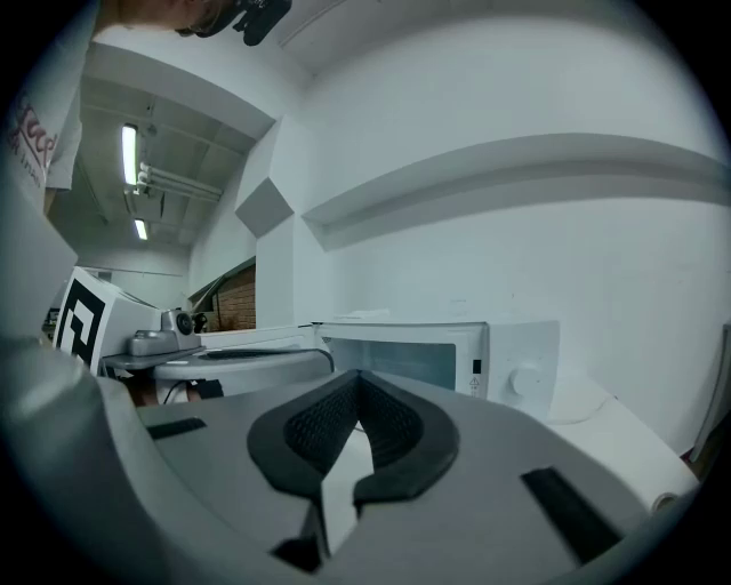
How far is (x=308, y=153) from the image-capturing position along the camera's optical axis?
76.1 cm

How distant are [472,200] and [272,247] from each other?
0.908 meters

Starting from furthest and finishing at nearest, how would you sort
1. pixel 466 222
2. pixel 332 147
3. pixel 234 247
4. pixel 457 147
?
pixel 234 247, pixel 332 147, pixel 466 222, pixel 457 147

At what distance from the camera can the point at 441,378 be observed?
1.554 ft

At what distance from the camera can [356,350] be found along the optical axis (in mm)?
548

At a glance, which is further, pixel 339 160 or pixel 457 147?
pixel 339 160

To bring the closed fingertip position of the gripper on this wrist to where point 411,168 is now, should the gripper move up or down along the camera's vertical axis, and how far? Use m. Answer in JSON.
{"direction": "up", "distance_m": 0.452}

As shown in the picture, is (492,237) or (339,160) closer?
(492,237)

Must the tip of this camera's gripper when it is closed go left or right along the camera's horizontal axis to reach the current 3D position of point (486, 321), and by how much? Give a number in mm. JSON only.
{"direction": "right", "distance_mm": 179}

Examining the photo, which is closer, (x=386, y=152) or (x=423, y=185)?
(x=386, y=152)

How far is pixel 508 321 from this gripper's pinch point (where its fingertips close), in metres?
0.204

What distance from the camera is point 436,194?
57.8 centimetres

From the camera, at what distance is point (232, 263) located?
130.8 centimetres

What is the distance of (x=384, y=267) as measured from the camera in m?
0.686

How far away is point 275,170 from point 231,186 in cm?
174.1

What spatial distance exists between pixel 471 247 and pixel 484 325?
15.77 inches

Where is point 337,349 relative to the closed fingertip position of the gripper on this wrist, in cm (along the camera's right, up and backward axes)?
(-6.7, -10.9, -34.5)

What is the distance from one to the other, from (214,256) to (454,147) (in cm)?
245.8

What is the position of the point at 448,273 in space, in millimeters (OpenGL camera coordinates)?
(286, 54, -556)

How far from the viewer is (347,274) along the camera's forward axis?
78.5 centimetres

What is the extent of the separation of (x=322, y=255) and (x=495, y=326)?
0.792m

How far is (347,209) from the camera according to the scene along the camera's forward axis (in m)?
0.742

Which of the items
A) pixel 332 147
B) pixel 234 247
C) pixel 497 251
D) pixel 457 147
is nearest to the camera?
pixel 457 147

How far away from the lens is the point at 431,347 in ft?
1.673

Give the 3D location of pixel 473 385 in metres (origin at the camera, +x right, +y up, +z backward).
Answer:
(0.167, -0.148, -0.220)

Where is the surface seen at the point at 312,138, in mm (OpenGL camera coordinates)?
(-292, 842, -762)

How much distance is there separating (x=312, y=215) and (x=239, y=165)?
197.3 cm
